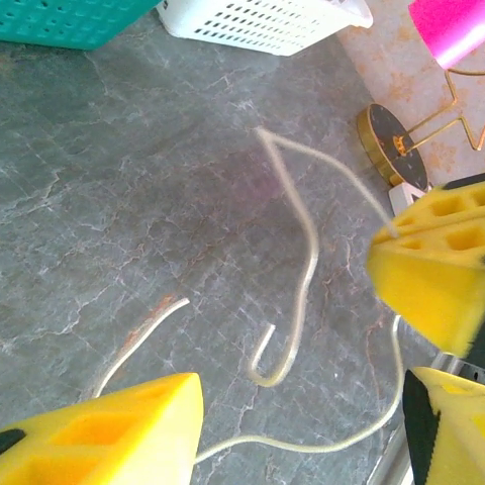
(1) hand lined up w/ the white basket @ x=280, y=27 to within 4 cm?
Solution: nope
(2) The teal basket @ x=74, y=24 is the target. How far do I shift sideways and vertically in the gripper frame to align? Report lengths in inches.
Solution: left by 5.5 in / up by 3.4 in
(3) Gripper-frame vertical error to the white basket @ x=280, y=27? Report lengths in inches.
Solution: up by 3.7 in
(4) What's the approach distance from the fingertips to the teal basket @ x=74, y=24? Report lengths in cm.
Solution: approx. 20.0 cm
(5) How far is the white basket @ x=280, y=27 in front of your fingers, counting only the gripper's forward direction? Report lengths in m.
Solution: approx. 0.379 m
